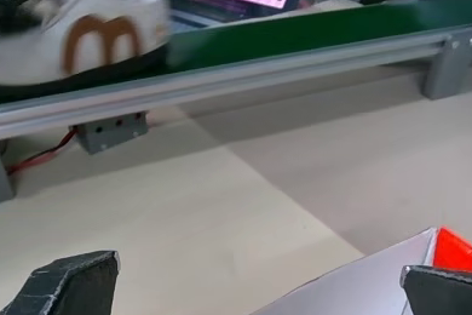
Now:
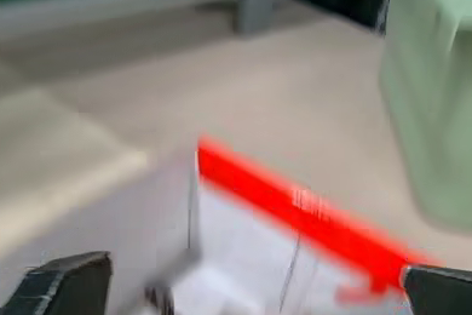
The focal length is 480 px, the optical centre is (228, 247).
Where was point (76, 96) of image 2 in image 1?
[263, 154]
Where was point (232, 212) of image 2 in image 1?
hidden
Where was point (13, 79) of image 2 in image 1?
[204, 134]
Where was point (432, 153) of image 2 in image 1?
out of view
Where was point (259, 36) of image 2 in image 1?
[451, 97]
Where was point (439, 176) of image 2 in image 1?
out of view
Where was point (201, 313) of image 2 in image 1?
out of view
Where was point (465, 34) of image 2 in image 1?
out of view
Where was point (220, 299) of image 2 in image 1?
out of view
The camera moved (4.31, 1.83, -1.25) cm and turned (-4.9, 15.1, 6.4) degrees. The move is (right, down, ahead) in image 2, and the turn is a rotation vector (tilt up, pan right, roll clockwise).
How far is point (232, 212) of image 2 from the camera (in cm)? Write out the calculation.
Same point in image 1: hidden, so can't triangulate
Depth by eye: about 26.2 cm
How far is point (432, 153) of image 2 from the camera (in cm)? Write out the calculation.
Same point in image 1: out of view, so can't triangulate
Depth by eye: about 31.6 cm
